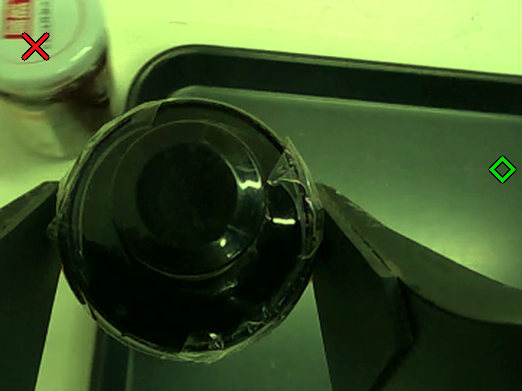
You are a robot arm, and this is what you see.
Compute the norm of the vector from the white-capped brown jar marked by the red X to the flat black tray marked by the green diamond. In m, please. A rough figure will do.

0.27

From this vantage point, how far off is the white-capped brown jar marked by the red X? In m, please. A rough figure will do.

0.23

